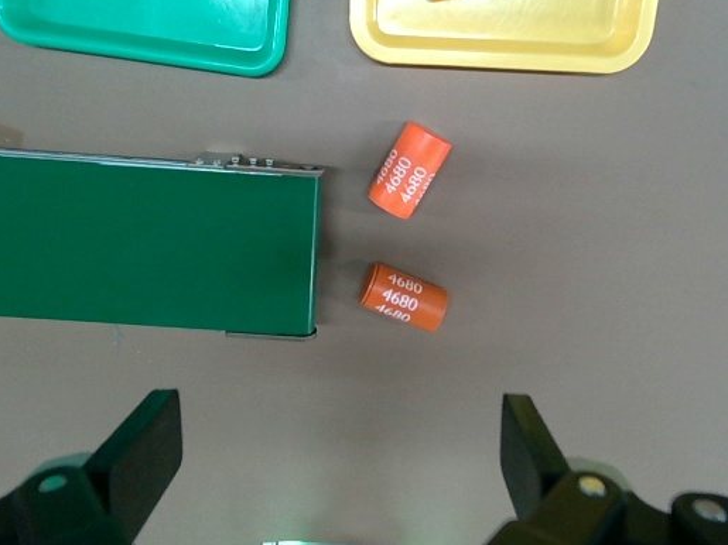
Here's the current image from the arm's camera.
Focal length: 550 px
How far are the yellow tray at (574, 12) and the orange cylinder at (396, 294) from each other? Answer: ~30.9 cm
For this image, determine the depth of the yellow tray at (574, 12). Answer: ~49.3 cm
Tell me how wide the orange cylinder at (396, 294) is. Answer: ~4.5 cm
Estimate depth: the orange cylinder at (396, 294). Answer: ~53.0 cm
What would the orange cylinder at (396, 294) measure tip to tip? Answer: ~8.4 cm
